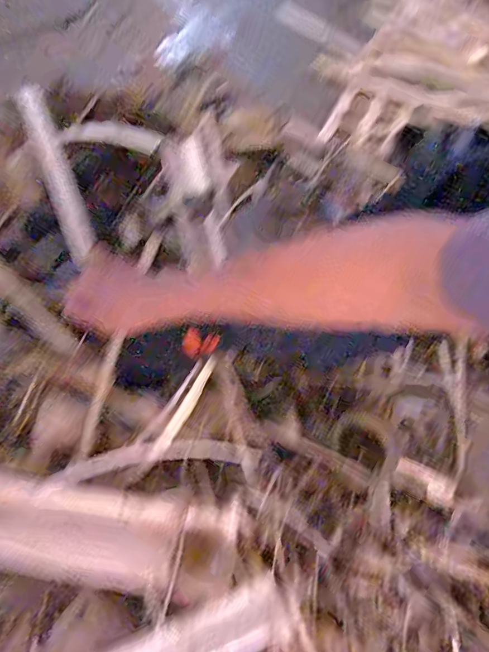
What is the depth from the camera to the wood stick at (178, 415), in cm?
52.1
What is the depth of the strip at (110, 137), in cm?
67.1
